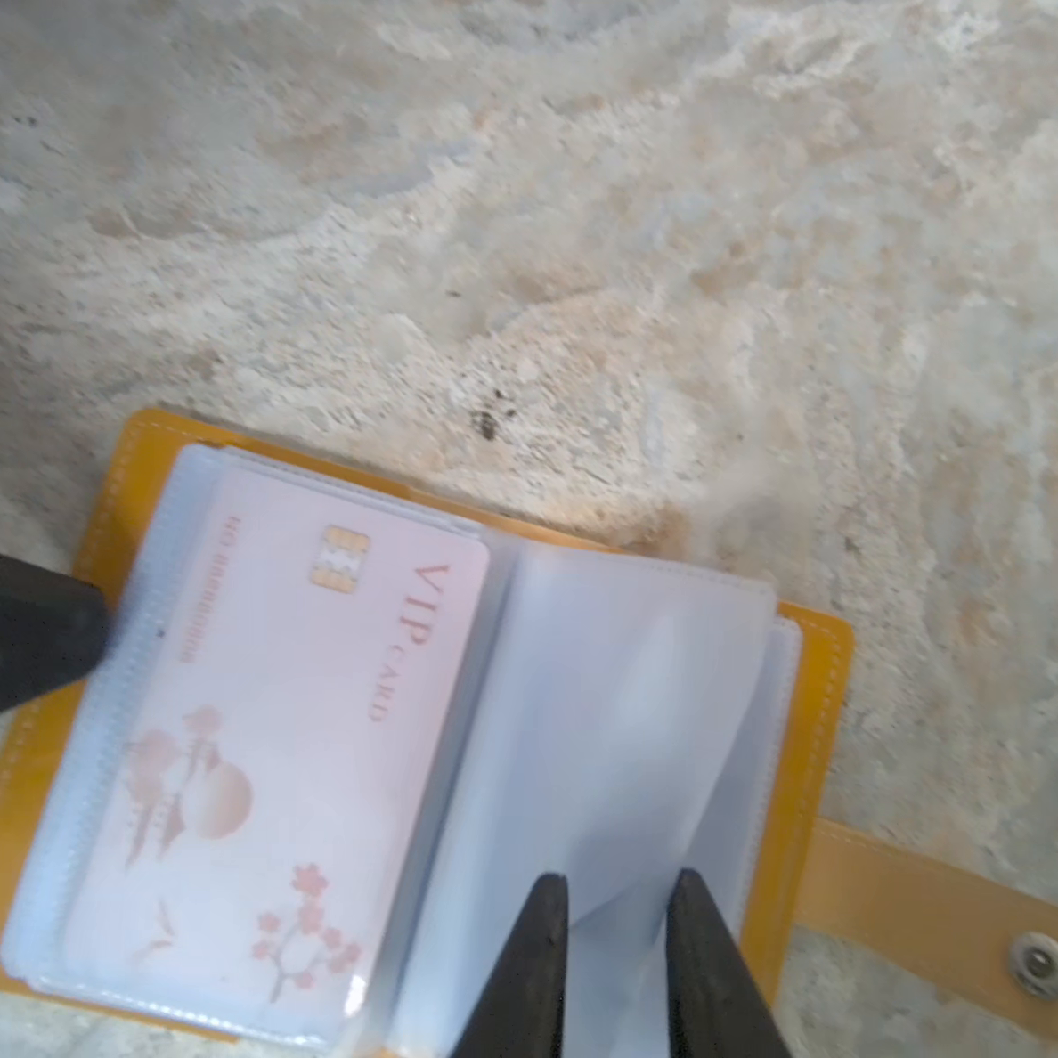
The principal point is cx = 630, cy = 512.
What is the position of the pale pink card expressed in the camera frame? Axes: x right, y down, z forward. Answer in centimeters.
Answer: [-6.8, 5.4, 11.3]
